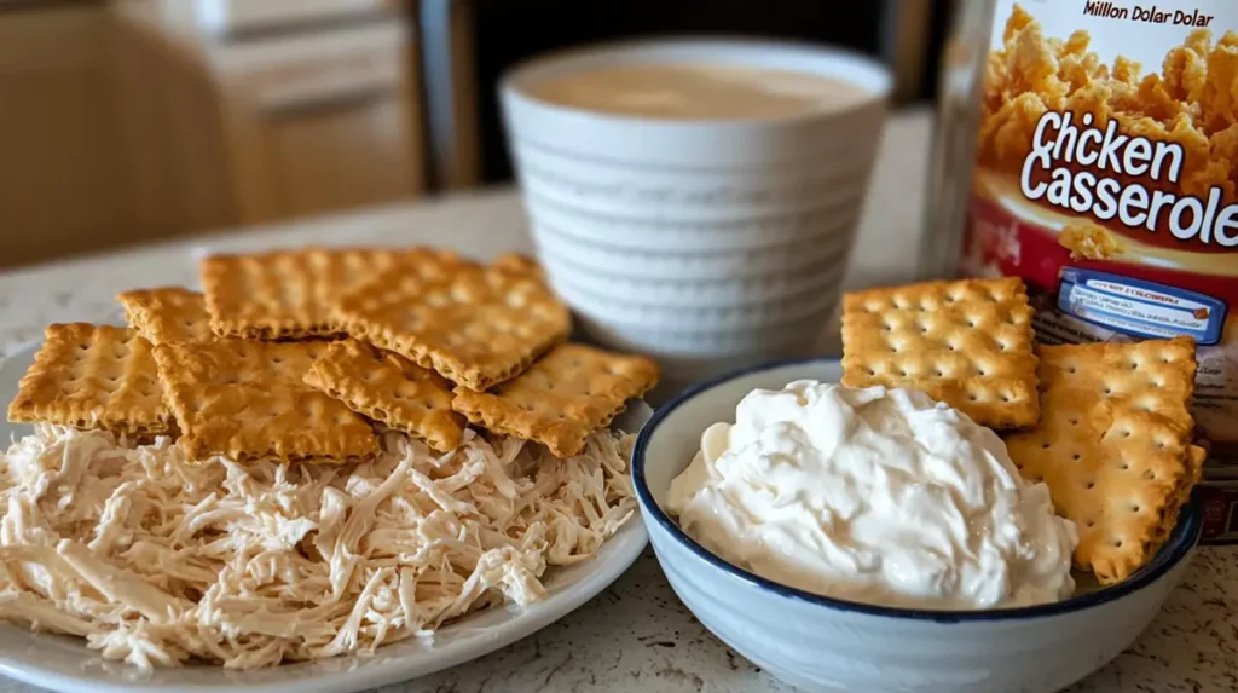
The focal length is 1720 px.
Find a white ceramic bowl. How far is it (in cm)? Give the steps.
Pixel: (699, 207)
Edge pixels: (524, 196), (858, 214)
Size in pixels = √((858 - 524)² + (214 - 196)²) = 334 px
Real size ≈ 9.6 cm
Distance from the camera = focal length · real size / size in pixels = 1720 · 9.6 / 334 = 49.4 cm
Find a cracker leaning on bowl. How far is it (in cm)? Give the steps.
Pixel: (1116, 445)
Edge pixels: (1114, 582), (1116, 344)
Size in pixels = √((1116 - 1114)² + (582 - 344)²) = 238 px
Real size ≈ 5.6 cm
Distance from the camera = focal length · real size / size in pixels = 1720 · 5.6 / 238 = 40.5 cm
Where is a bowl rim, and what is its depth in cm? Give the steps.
Pixel: (874, 608)
Edge pixels: (631, 475), (1156, 579)
Size in pixels = √((1156 - 631)² + (579 - 475)²) = 535 px
Real size ≈ 11.7 cm
Distance from the camera = focal length · real size / size in pixels = 1720 · 11.7 / 535 = 37.6 cm
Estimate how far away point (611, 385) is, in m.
0.468
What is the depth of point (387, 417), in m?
0.435
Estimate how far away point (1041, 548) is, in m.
0.381
